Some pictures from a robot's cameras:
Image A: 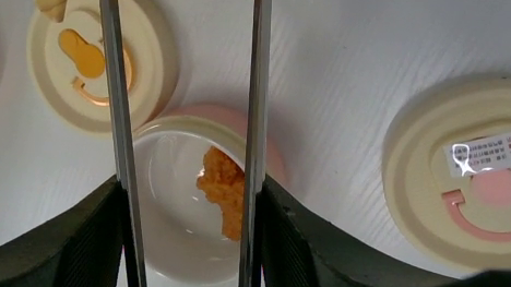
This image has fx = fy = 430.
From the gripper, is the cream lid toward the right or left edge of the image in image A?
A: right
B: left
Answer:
A
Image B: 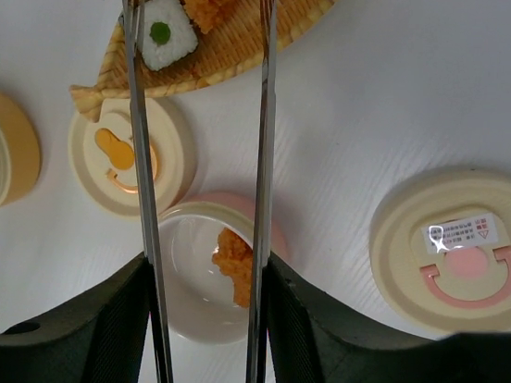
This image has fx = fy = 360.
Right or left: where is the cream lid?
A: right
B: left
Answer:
A
